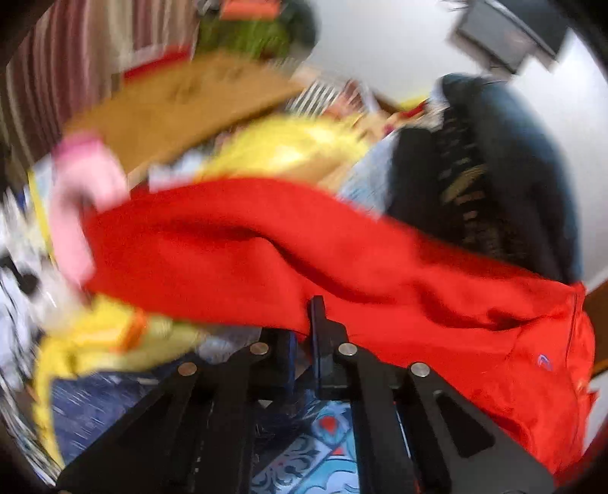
Relative to the camera, the surface at column 232, row 372 sits at a depth of 65 mm.
As the crow flies, the surface at column 232, row 372 to the surface at column 286, row 338 is 27 mm.
Looking through the camera, the surface at column 336, row 352 is about 76 mm away.
The actual distance between the surface at column 336, row 352 and the surface at column 272, row 104 is close to 483 mm.
Depth comparison of the surface at column 280, row 80 and the surface at column 460, row 165: the farther is the surface at column 280, row 80.
Along the camera's viewing axis, the surface at column 272, row 104 is 419 mm out.
The range from the camera to the surface at column 286, row 338 is 85 mm.
The depth of the surface at column 300, row 258 is 129 mm.
